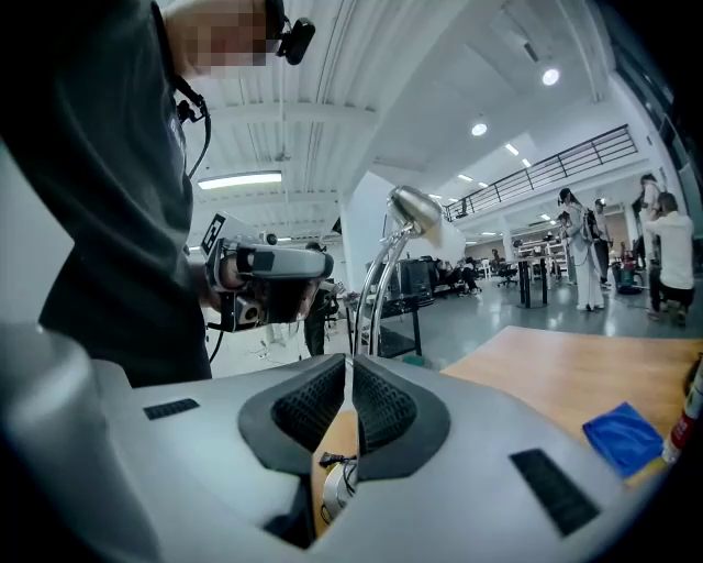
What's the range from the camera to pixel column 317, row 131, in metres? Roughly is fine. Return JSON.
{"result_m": 1.6}
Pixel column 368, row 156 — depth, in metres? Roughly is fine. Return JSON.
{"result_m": 1.9}
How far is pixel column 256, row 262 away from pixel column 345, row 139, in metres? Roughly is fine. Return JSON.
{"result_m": 2.4}
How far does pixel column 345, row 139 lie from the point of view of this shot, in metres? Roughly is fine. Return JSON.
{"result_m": 1.8}
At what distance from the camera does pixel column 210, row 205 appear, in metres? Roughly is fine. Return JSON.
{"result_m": 2.5}
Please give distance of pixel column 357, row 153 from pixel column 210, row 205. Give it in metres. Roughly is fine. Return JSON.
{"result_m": 2.9}
